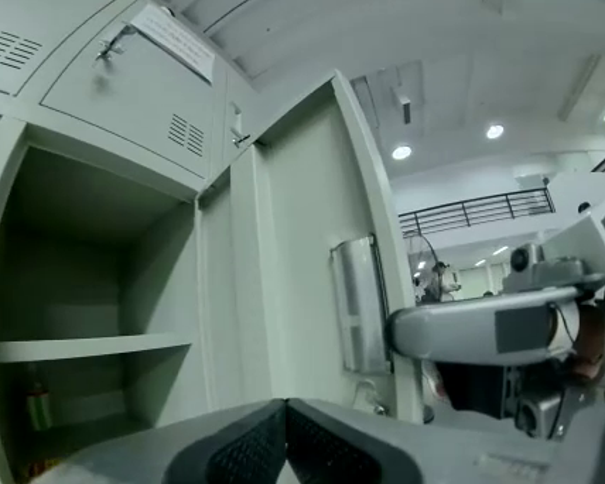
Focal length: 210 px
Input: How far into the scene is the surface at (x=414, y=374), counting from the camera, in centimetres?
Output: 10.3 cm.
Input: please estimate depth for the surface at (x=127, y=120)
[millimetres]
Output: 217 mm.
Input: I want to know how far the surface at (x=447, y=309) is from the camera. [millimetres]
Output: 84 mm.
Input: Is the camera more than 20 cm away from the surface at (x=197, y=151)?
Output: Yes.
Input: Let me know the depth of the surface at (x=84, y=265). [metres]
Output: 0.374 m.
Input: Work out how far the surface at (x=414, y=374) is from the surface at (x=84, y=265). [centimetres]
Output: 66.6 cm.
